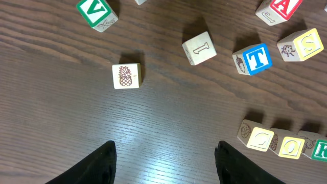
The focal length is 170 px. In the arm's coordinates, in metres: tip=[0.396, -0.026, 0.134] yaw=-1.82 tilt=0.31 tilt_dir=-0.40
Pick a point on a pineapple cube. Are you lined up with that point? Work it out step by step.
Pineapple cube: pixel (126, 76)
Spot straight below the gripper: (158, 101)
Offset right in the image ≈ -0.039 m
Offset up in the image ≈ 0.036 m
Image right, in the arm's axes = (cos(yaw), sin(yaw)) = (cos(-1.82), sin(-1.82)) = (-0.247, -0.969)
Image up, in the arm's axes = (-sin(yaw), cos(yaw)) = (0.969, -0.247)
Move = offset right × image right + offset up × image up = -0.039 × (-0.247, -0.969) + 0.036 × (0.969, -0.247) = (0.045, 0.029) m
New position = tip + move = (0.396, -0.026) + (0.045, 0.029) = (0.441, 0.003) m
Length of the move = √(0.045² + 0.029²) = 0.054 m
Lined up (within 0.02 m)? 0.054 ≥ 0.02, so no
